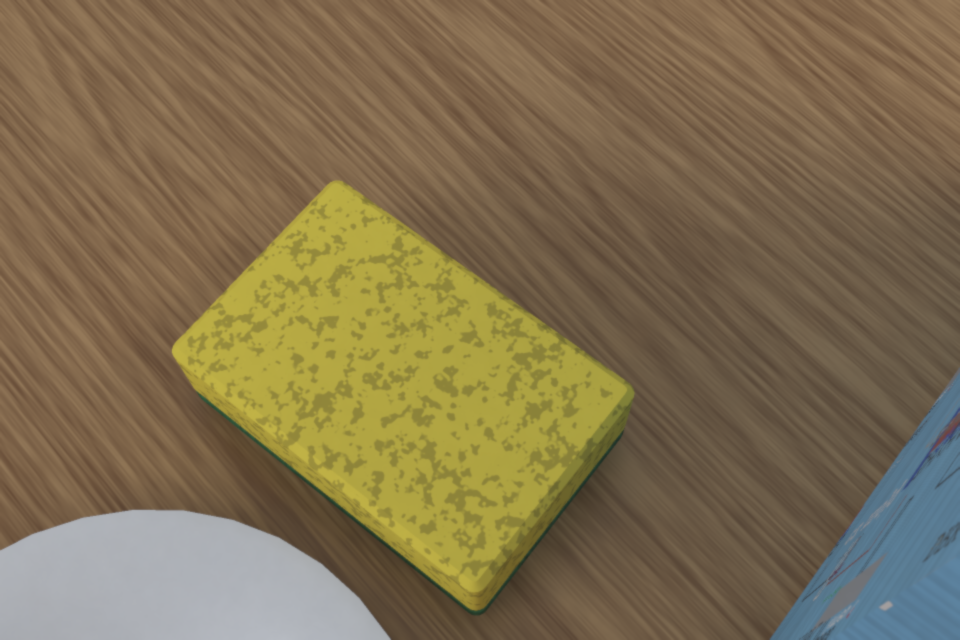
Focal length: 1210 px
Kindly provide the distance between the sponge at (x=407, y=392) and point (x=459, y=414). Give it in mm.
~14 millimeters.

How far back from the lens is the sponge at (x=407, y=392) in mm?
~293 millimeters.

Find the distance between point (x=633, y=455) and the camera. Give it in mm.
~319 millimeters.

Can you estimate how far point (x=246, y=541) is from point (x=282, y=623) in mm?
~22 millimeters.

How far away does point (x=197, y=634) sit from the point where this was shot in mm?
~295 millimeters.

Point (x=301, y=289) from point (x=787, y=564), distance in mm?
~141 millimeters.

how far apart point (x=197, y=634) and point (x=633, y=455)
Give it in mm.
~119 millimeters.

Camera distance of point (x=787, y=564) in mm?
~307 millimeters.

